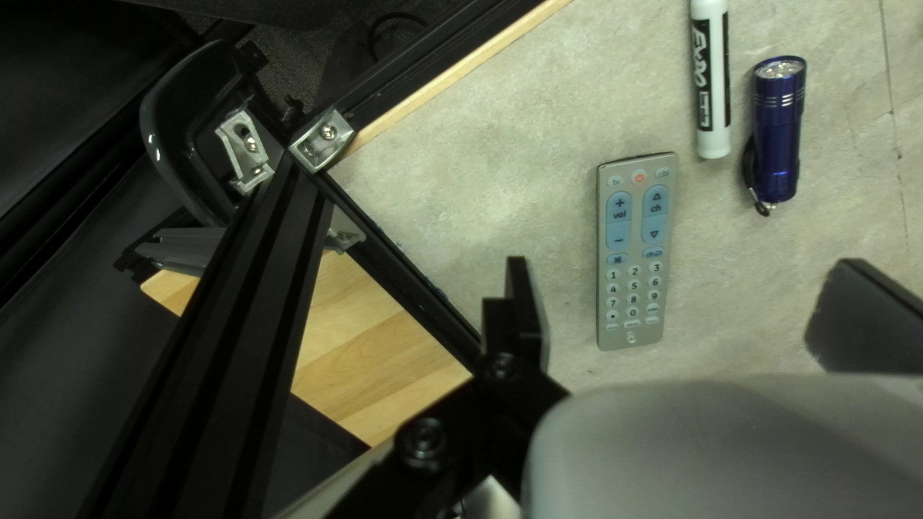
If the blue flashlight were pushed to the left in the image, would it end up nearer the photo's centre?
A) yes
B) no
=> A
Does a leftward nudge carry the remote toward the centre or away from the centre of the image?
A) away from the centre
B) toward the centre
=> B
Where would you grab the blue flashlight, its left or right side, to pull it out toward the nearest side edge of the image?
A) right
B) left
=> A
